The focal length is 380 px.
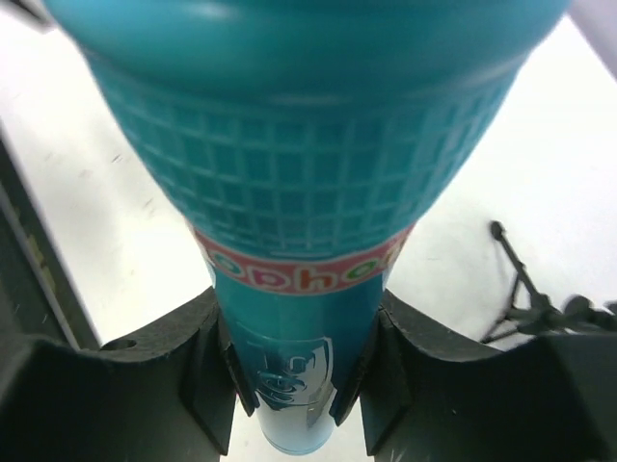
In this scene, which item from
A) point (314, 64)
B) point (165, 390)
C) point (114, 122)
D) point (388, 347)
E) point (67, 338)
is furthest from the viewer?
point (114, 122)

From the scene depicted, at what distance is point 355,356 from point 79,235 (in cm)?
44.4

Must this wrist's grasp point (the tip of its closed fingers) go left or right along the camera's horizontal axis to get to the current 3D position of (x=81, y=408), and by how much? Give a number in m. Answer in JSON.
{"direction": "left", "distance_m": 0.024}

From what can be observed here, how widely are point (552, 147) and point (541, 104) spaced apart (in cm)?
5.8

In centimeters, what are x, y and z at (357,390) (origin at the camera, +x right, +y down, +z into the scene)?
(1.5, 4.8, 11.4)

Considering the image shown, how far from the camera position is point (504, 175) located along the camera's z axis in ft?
1.491

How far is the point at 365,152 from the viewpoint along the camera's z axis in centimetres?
4.4

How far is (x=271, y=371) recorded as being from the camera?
0.094m

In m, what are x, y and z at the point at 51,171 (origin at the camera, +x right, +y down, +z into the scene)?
(-0.309, -0.070, 0.456)

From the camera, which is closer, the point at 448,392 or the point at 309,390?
the point at 448,392

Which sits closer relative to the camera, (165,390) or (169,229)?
(165,390)

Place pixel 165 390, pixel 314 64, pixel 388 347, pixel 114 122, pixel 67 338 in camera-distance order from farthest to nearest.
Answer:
pixel 114 122 > pixel 67 338 > pixel 388 347 > pixel 165 390 > pixel 314 64

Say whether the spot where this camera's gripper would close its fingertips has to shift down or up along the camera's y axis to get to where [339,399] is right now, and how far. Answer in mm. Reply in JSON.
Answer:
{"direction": "down", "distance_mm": 34}

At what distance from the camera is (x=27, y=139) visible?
46.2 centimetres

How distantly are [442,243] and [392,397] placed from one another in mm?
389

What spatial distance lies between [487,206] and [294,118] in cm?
46.2

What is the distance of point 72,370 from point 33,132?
54.1 cm

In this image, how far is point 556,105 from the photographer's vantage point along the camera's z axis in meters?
0.469

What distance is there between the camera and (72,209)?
0.448m

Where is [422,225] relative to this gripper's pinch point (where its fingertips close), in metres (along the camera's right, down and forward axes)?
(0.139, -0.023, 0.296)

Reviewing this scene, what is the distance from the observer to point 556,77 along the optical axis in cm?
47.5

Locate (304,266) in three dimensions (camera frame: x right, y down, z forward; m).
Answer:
(0.000, 0.006, 0.061)

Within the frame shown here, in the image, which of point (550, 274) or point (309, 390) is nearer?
point (309, 390)

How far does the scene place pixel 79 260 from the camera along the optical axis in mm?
439

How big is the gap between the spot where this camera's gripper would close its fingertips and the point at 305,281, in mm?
85

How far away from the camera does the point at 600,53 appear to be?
1.575 feet

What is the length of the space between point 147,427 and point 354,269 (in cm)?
4.2
